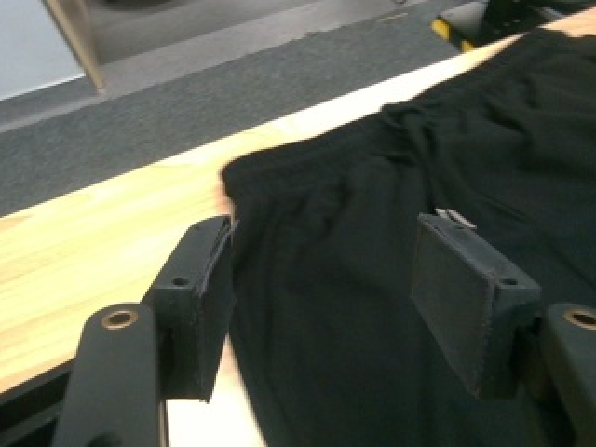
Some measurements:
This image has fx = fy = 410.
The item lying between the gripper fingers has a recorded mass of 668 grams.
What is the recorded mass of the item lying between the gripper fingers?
The recorded mass of the item is 668 grams.
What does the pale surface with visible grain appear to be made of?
Wood.
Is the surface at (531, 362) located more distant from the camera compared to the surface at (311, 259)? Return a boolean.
False
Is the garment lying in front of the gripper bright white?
No, it is black.
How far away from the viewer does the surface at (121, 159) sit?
113.9 cm.
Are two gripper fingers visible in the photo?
Yes, two gripper fingers are visible, one on the left and one on the right.
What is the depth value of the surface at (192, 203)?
31.5 cm.
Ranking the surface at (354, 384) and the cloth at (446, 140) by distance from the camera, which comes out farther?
The cloth at (446, 140).
